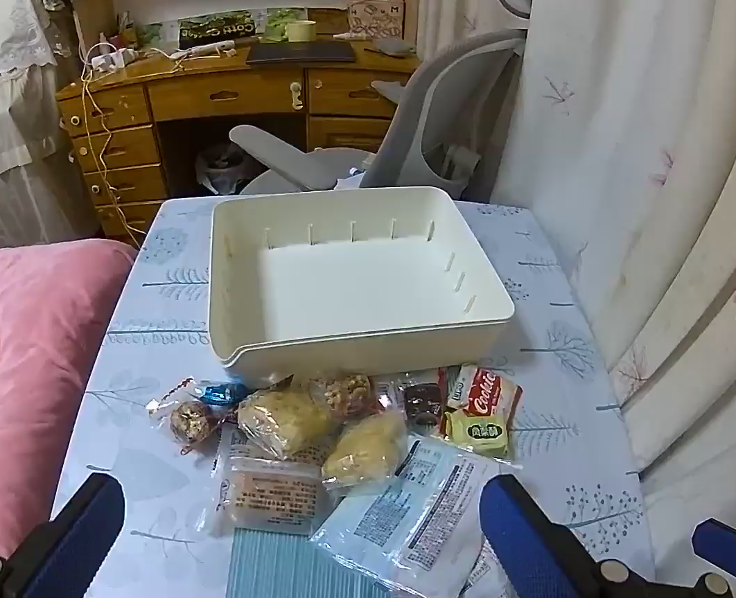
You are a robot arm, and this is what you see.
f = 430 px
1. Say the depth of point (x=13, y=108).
92.5 cm
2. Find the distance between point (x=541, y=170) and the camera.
66.4 cm
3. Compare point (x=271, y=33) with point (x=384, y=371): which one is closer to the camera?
point (x=384, y=371)
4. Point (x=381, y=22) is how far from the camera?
131.3 cm
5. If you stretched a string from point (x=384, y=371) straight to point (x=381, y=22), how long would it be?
138.4 cm
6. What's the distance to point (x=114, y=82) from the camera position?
102.3 cm
